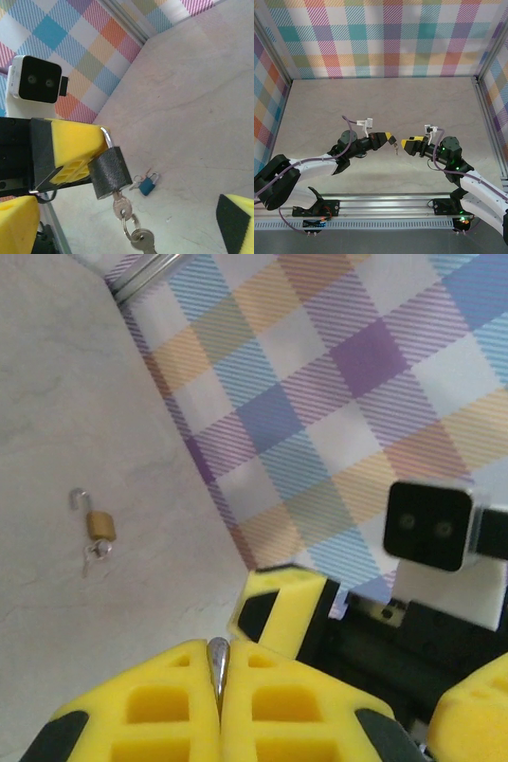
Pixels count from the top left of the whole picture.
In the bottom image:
1. What's the depth of the brass padlock at <100, 524> in this frame? Use inches.
Approx. 13.9 in
2. Guess how far the spot at <310, 327> is from the lens. Use inches.
Approx. 26.4 in
3. Quick one: the spot at <162, 693> nearer the lens than the spot at <389, 655>? Answer yes or no.
Yes
4. Is the spot at <61, 576> nearer the camera than the spot at <224, 391> is? Answer yes or no.
Yes
5. How far off is the spot at <423, 506> from whoever took this picture? Use inches.
Approx. 8.4 in
6. From the viewpoint of this shot, is the spot at <453, 557> under 10 in away? Answer yes or no.
Yes
